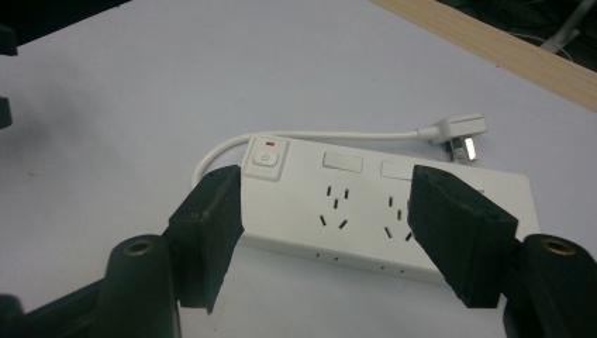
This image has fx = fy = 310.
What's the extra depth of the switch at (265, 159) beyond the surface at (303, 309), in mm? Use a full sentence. The offset in depth of the switch at (265, 159) relative to the surface at (303, 309) is 34 mm.
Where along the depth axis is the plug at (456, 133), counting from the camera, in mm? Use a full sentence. The plug at (456, 133) has a depth from the camera of 239 mm.
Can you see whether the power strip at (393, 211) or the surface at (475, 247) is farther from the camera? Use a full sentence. Of the power strip at (393, 211) and the surface at (475, 247), the camera is farther from the power strip at (393, 211).
